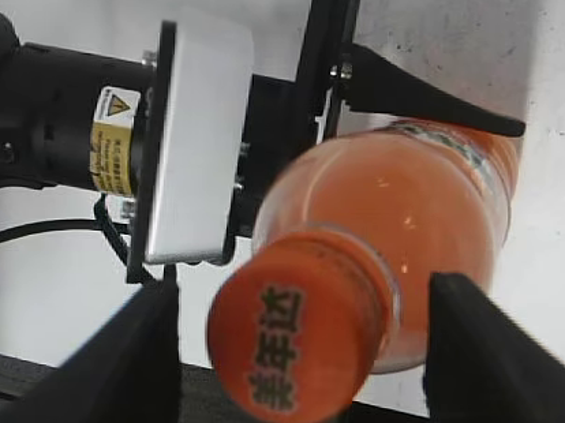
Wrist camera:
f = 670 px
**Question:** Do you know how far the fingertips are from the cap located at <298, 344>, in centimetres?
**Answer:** about 1.2 cm

